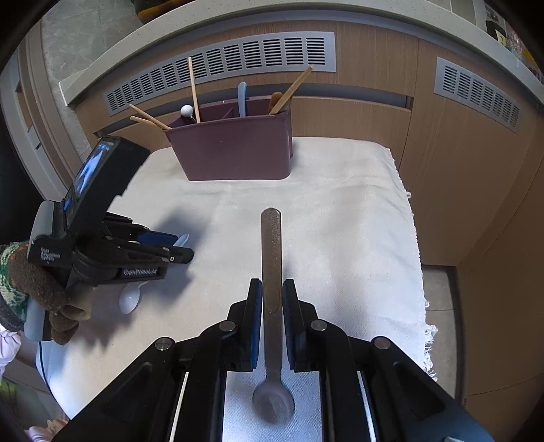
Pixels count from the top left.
Input: Do you see a white cloth anywhere? Reply YES or NO.
Output: YES
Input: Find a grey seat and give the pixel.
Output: grey seat not visible
Input: The maroon utensil caddy @ (235, 150): less than 36 centimetres from camera? Reply YES or NO.
Output: YES
